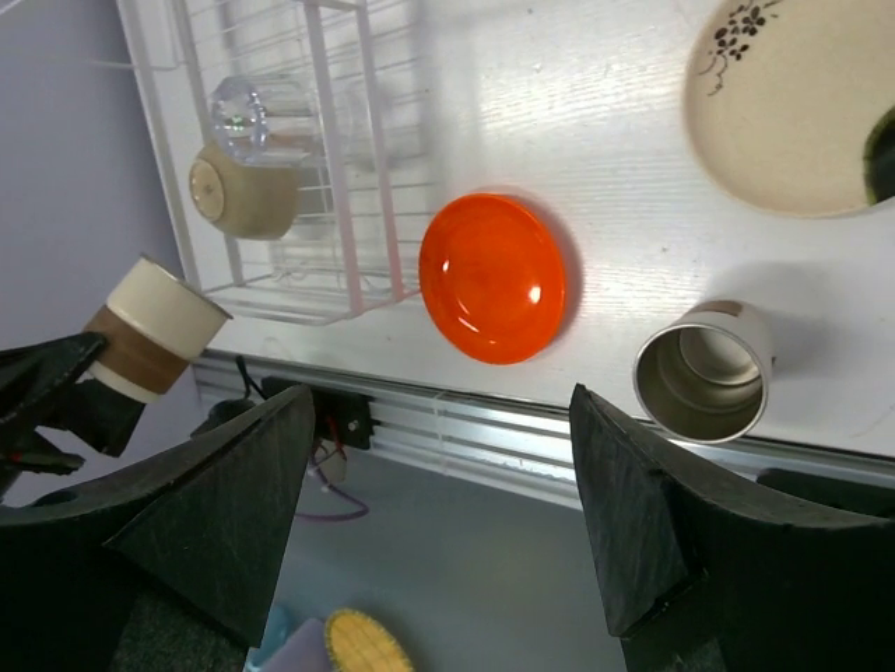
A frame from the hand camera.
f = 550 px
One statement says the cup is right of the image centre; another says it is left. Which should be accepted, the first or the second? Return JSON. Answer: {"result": "the first"}
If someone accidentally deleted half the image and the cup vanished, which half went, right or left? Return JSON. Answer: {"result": "right"}
